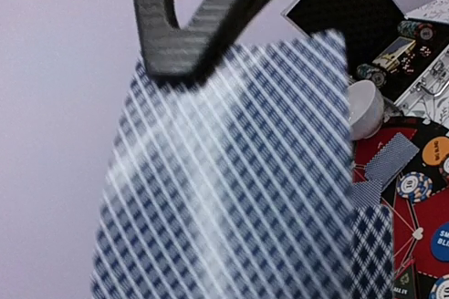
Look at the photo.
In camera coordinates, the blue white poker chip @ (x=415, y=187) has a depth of 385 millimetres.
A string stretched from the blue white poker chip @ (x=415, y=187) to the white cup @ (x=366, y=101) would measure 177 millimetres.
